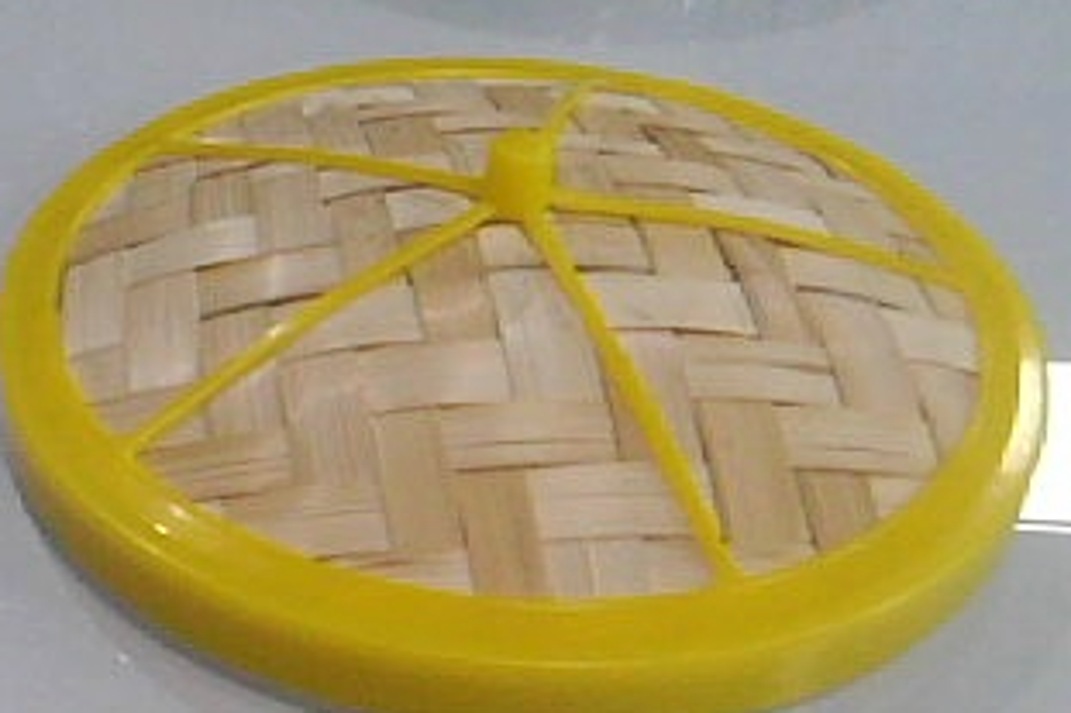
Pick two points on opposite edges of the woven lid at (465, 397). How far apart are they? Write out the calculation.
Real size ≈ 20.9 cm
Edge pixels: (1, 397), (1045, 397)
Apparent size = 1045 − 1 = 1044 px
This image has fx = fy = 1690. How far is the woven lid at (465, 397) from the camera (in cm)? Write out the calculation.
Depth = focal length × real size ÷ apparent size = 1690 × 20.9 ÷ 1044 = 33.8 cm
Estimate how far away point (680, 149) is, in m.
0.394
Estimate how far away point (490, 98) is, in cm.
41.9
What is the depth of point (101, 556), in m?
0.317
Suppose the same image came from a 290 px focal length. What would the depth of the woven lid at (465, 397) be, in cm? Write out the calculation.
Depth = focal length × real size ÷ apparent size = 290 × 20.9 ÷ 1044 = 5.8 cm
